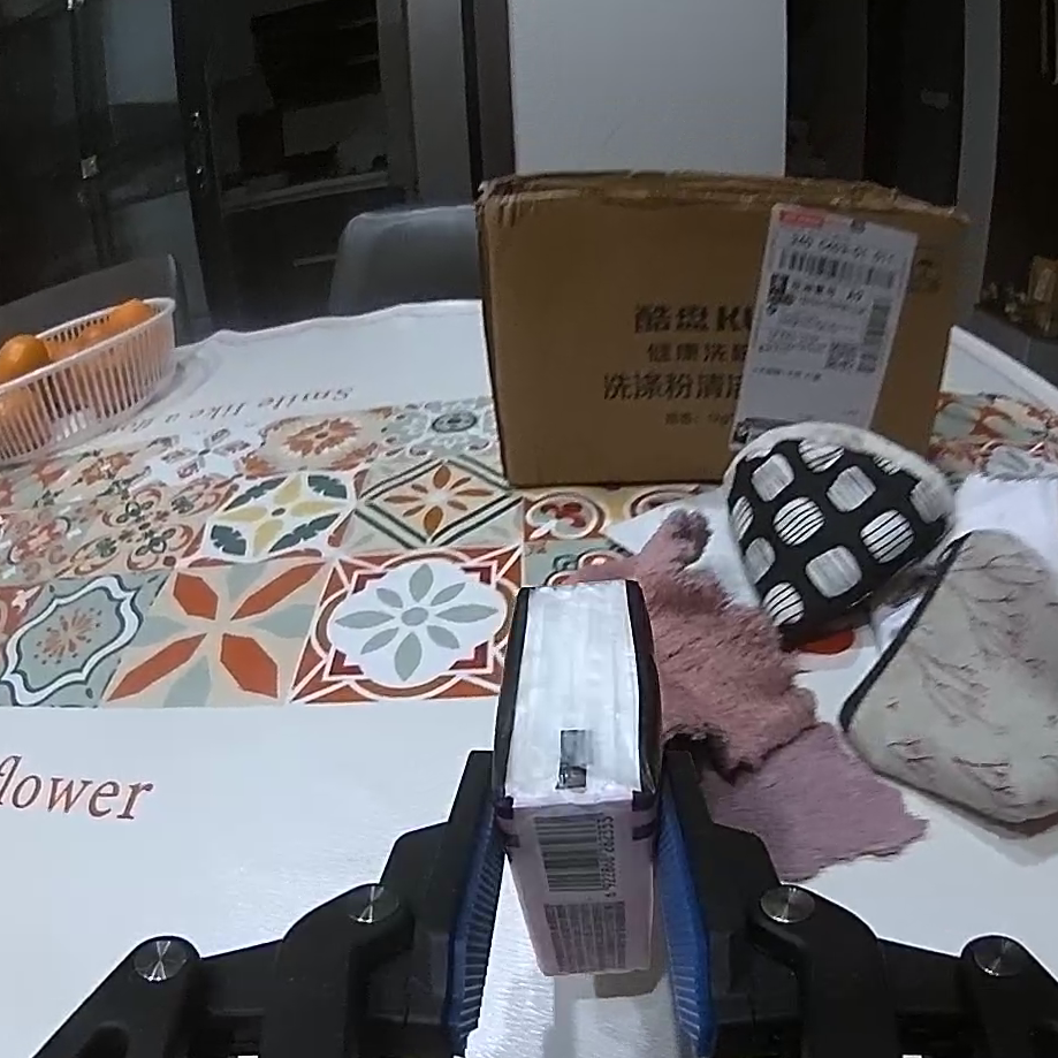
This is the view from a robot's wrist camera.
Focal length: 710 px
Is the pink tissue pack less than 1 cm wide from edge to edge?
no
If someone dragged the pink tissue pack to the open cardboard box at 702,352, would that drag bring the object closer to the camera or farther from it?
farther
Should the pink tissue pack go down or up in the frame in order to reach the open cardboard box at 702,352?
up
